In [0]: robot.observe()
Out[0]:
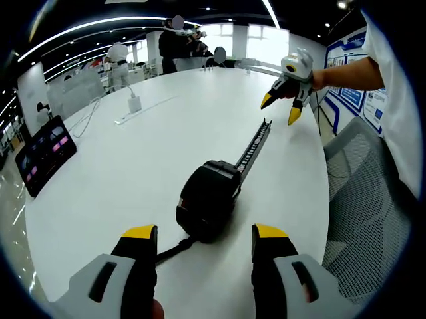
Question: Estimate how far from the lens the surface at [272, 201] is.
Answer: 19.9 centimetres.

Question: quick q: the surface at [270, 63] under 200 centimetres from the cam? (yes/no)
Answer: No.

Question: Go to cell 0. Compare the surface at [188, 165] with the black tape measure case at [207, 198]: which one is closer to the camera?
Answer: The black tape measure case at [207, 198].

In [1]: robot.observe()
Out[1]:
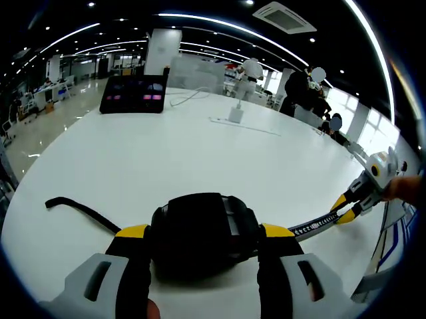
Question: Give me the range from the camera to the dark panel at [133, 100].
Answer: 38.1 centimetres.

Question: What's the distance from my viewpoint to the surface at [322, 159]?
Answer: 45.7 centimetres.

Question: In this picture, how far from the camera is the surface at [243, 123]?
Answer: 50.2 centimetres.

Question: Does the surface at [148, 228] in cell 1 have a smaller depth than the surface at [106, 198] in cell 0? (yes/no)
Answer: Yes.

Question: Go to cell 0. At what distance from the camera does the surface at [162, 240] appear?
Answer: 15.2 centimetres.

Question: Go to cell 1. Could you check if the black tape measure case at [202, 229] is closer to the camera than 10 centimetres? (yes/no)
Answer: Yes.

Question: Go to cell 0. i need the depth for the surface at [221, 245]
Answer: 15.2 centimetres.

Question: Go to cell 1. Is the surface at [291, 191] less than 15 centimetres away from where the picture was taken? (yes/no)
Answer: No.

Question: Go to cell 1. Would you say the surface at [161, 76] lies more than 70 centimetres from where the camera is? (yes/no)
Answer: No.

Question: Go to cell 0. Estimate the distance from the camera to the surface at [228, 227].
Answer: 17.1 centimetres.

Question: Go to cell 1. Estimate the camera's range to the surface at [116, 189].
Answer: 16.3 centimetres.

